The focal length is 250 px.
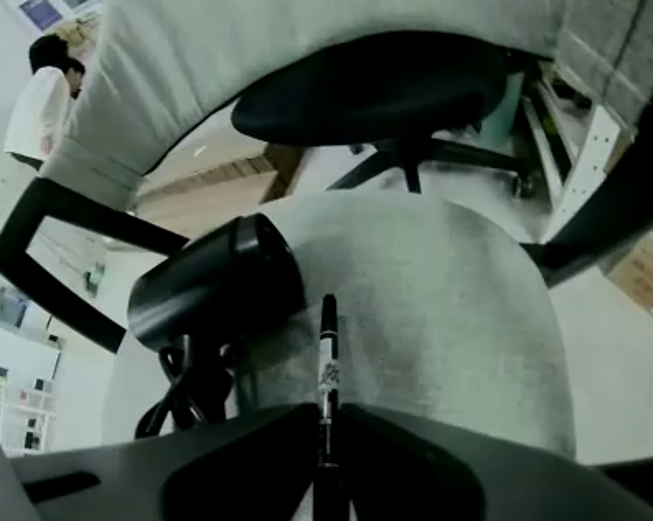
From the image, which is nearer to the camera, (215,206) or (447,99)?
(447,99)

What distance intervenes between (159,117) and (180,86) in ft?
0.16

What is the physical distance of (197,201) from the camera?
44.37 inches

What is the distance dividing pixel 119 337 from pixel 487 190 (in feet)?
2.96

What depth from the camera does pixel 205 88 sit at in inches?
9.54

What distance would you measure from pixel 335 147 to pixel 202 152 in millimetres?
749

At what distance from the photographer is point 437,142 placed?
2.053 ft

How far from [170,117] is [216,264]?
0.24 meters

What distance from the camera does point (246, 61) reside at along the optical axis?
0.23 metres

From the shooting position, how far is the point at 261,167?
977 millimetres

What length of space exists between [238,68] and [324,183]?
0.69 m

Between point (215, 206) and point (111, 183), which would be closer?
point (111, 183)

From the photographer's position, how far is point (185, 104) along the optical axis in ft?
0.82

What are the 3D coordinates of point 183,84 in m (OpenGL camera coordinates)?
(-0.162, 0.204, -0.232)

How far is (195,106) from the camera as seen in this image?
0.26 m

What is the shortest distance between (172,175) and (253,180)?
27.27 inches

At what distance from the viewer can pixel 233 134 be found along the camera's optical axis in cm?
112.1

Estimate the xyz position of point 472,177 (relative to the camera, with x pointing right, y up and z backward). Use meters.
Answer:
(0.428, 0.251, -0.655)

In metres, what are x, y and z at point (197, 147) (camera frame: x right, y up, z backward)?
(-0.740, 0.659, -1.280)

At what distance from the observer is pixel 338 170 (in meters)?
0.91
